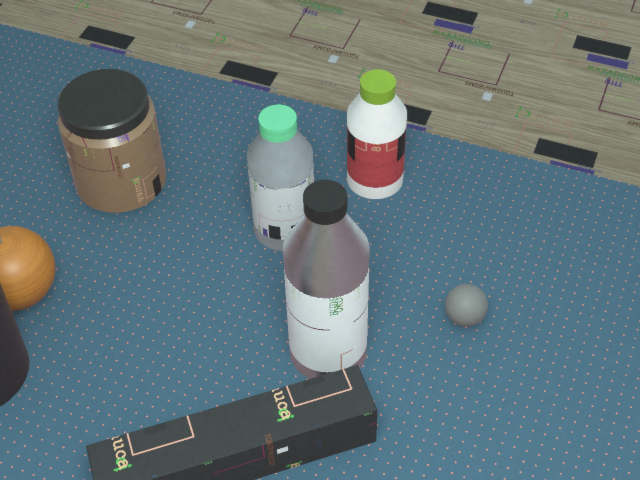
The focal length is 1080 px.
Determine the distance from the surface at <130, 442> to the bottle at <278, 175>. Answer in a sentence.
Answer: The 3D distance between the surface at <130, 442> and the bottle at <278, 175> comes to 242 mm.
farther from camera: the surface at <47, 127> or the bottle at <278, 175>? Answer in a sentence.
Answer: Of the surface at <47, 127> and the bottle at <278, 175>, the camera is farther from the surface at <47, 127>.
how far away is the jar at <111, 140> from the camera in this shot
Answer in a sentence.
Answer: From where the picture was taken, the jar at <111, 140> is about 904 mm away.
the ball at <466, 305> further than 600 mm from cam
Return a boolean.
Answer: True
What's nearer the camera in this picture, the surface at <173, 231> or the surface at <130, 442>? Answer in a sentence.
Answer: In this photo, of the surface at <173, 231> and the surface at <130, 442>, the one closer to the camera is the surface at <130, 442>.
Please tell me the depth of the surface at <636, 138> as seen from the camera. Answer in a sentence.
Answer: From the viewpoint of this photo, the surface at <636, 138> is 2295 mm away.
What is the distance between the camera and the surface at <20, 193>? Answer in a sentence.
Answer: Looking through the camera, the surface at <20, 193> is about 990 mm away.
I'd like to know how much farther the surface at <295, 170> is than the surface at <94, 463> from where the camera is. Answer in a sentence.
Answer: Relative to the camera, the surface at <295, 170> is deeper than the surface at <94, 463> by 114 mm.
